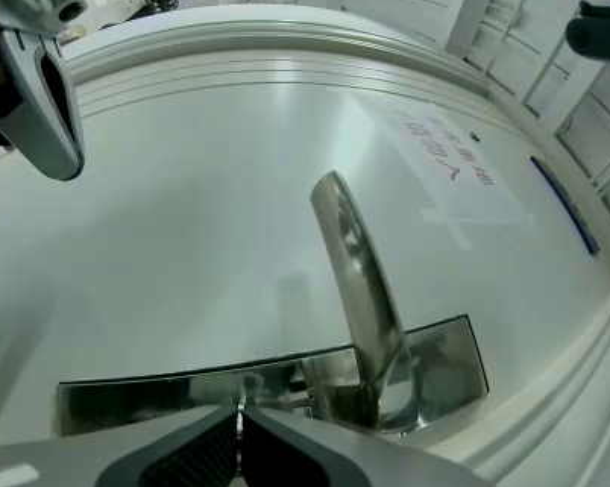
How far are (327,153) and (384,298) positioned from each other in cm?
21.9

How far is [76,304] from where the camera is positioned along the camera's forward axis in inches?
4.74

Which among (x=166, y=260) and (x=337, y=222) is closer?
(x=337, y=222)

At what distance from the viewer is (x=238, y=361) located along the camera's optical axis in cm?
13.0

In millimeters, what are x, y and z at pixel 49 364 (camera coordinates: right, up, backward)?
(-187, -82, -87)

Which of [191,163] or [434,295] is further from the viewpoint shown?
[191,163]

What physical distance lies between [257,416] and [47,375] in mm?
168

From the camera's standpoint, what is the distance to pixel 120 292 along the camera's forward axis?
13.6 centimetres

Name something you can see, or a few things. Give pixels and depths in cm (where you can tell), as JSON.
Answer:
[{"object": "lever", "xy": [358, 282], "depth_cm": 10.7}, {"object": "key", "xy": [242, 401]}]

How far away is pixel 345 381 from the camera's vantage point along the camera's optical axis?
0.432 feet

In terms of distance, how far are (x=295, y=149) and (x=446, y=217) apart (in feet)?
0.62

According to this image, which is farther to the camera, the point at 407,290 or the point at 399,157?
the point at 399,157

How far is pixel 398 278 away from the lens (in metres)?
0.20

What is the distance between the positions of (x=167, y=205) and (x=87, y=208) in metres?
0.10

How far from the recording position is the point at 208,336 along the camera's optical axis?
0.14 meters

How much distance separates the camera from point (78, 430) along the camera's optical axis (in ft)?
0.23

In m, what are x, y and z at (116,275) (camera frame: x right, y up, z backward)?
(-0.149, -0.020, -0.143)

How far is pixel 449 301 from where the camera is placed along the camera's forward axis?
7.70 inches
